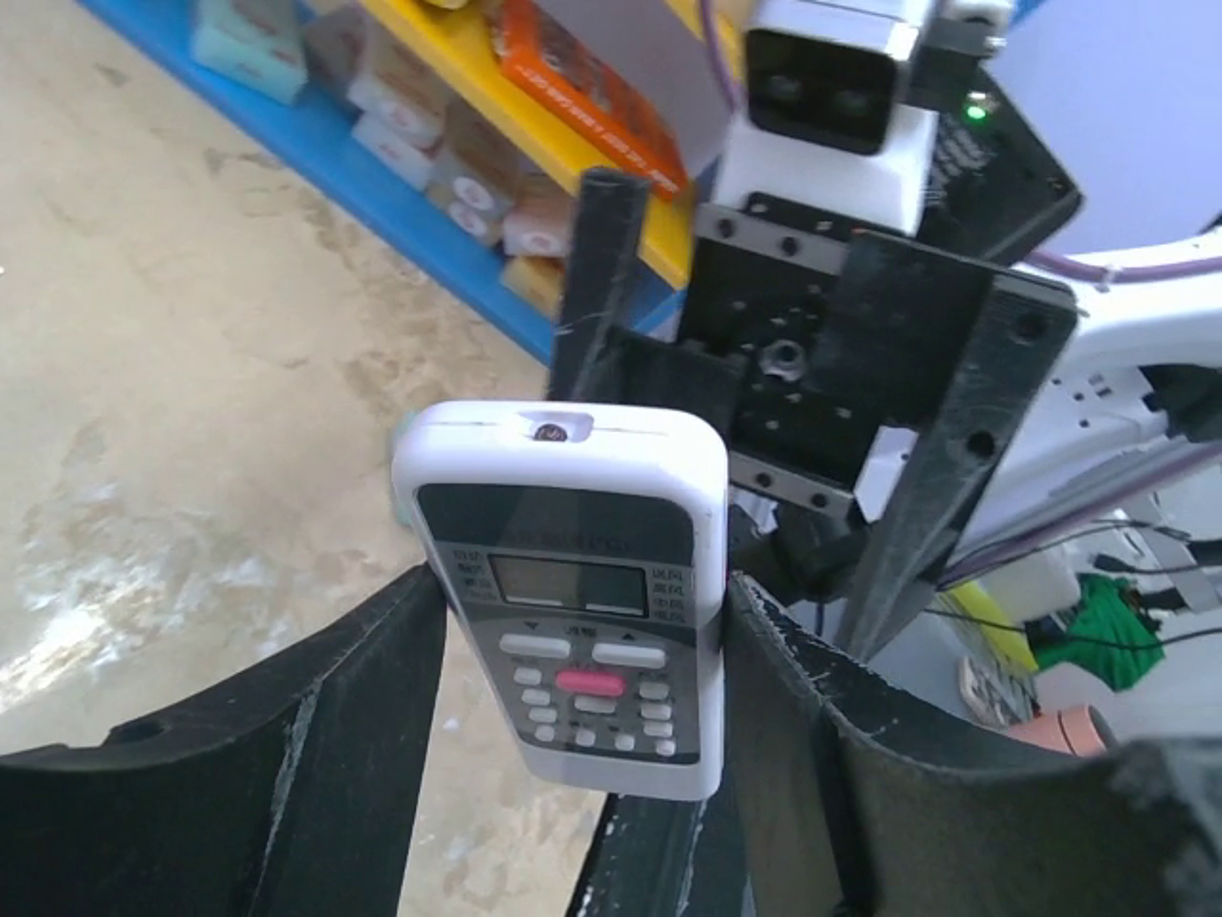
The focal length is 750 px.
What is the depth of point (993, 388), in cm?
18.9
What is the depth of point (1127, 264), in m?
0.367
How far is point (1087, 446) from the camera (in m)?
0.472
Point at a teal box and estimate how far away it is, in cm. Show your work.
Pixel: (249, 39)
Edge pixels: (191, 52), (302, 52)
Size in the image = 302 - 191 = 111 px
Physical size ~ 7.5 cm
Depth = focal length * physical size / size in the image = 750 * 7.5 / 111 = 50.7 cm
